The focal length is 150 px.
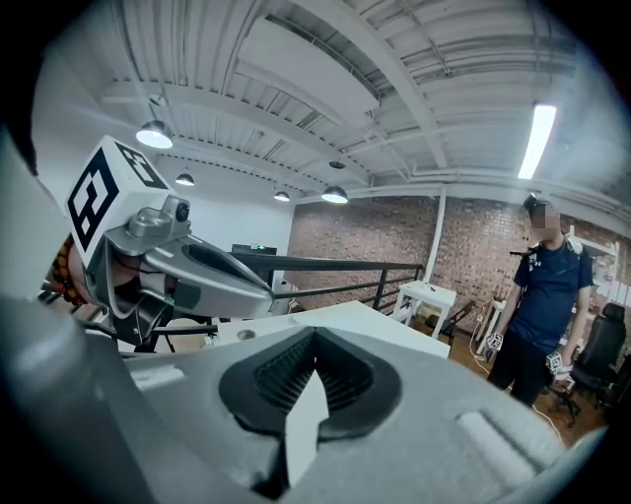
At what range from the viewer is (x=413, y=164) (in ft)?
7.25

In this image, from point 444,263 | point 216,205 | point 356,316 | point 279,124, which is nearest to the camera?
point 356,316

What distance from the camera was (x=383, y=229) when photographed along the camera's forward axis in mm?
3233

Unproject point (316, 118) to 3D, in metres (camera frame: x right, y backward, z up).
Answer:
(0.009, -1.798, 2.065)

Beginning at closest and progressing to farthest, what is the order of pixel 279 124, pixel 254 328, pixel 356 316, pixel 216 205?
pixel 254 328 < pixel 356 316 < pixel 279 124 < pixel 216 205

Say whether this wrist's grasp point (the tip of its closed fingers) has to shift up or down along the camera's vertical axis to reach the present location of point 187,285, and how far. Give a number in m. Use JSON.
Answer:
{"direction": "up", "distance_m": 0.033}

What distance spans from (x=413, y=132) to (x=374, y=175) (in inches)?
74.20

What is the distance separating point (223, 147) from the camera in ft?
8.88

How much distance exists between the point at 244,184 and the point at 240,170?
19.42 inches

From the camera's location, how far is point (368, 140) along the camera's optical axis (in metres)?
1.76

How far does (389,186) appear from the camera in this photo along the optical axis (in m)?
2.94

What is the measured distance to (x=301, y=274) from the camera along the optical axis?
5.52 metres

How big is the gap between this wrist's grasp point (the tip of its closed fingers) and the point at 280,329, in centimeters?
49.6

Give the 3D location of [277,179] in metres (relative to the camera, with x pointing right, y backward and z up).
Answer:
(-1.396, -4.935, 2.686)

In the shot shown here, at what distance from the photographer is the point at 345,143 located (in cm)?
232.2

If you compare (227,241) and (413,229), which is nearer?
(413,229)

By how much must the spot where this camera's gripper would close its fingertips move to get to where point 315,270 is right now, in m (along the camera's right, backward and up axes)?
(-0.002, -0.831, -0.050)

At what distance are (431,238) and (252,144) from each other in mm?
4183

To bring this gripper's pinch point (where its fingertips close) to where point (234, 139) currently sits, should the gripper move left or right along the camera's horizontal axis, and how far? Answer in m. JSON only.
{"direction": "left", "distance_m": 1.756}

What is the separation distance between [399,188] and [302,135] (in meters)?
2.22

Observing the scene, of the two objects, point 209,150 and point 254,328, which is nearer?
point 254,328

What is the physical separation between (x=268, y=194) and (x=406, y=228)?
4750 millimetres

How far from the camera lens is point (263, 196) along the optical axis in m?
5.16

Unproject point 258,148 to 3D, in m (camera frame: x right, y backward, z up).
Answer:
(-1.315, -2.855, 2.429)

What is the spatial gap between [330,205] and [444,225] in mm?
3223

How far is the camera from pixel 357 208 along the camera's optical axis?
12.546 feet
